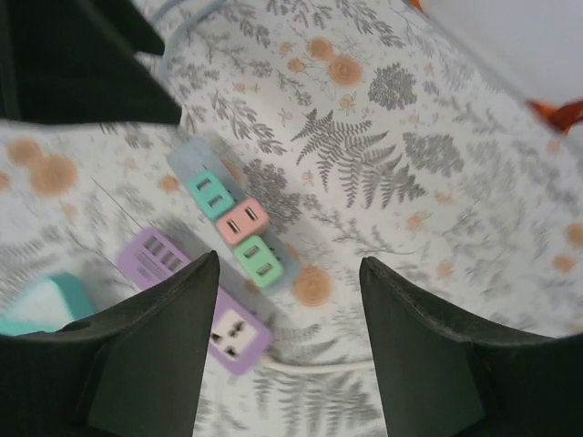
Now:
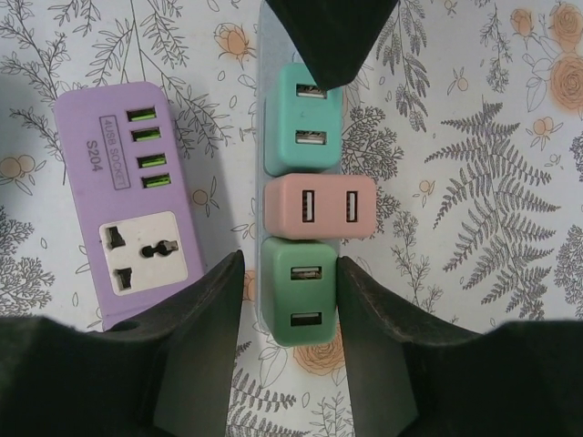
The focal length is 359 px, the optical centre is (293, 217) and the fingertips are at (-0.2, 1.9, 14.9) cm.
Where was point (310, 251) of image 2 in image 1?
[247, 243]
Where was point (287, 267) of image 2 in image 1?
[241, 254]
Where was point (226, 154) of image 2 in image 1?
[200, 234]
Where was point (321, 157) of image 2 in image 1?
[225, 204]
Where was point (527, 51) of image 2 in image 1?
[309, 75]
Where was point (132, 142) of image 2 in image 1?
[154, 256]
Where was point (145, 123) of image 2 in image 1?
[154, 244]
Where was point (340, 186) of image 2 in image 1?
[240, 209]
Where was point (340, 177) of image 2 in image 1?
[237, 206]
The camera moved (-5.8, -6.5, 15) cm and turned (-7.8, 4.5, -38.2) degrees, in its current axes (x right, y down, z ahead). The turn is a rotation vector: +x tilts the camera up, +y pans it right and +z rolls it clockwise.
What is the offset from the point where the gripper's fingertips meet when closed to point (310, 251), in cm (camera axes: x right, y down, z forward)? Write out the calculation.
Same point in image 1: (247, 243)
Lens distortion: small
Corrected for the turn = (247, 243) rotated by (7.8, -4.5, 38.2) degrees = (229, 154)
Parallax in y = 154 - 251 = -97 px
Pixels from centre = 154 - 217 = -63 px
Depth = (focal length · move down - pixels from centre · move ahead) / parallax = (359 · (-6.5) - (-63) · 15) / (-97) = (-2333.5 - (-945)) / (-97) = -1388.5 / (-97) = 14.3 cm
Right of the camera = (x - centre x) · depth / focal length = (310 - 293) · 14.3 / 359 = 0.7 cm
Down from the camera = (y - centre y) · depth / focal length = (251 - 217) · 14.3 / 359 = 1.4 cm
Offset = (right, down, depth) - fingertips = (0.7, 1.4, 14.3) - (-0.2, 1.9, 14.9) = (0.9, -0.5, -0.6) cm
Between the fingers? yes
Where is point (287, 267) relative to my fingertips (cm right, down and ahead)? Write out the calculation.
Same point in image 1: (241, 254)
Lens distortion: small
Corrected for the turn = (241, 254) rotated by (7.8, -4.5, 38.2) degrees = (218, 159)
Parallax in y = 159 - 267 = -108 px
Pixels from centre = 159 - 217 = -58 px
Depth = (focal length · move down - pixels from centre · move ahead) / parallax = (359 · (-6.5) - (-58) · 15) / (-108) = (-2333.5 - (-870)) / (-108) = -1463.5 / (-108) = 13.6 cm
Right of the camera = (x - centre x) · depth / focal length = (287 - 293) · 13.6 / 359 = -0.2 cm
Down from the camera = (y - centre y) · depth / focal length = (267 - 217) · 13.6 / 359 = 1.9 cm
Offset = (right, down, depth) - fingertips = (-0.2, 1.9, 13.6) - (-0.2, 1.9, 14.9) = (0.0, 0.0, -1.3) cm
Between the fingers? maybe
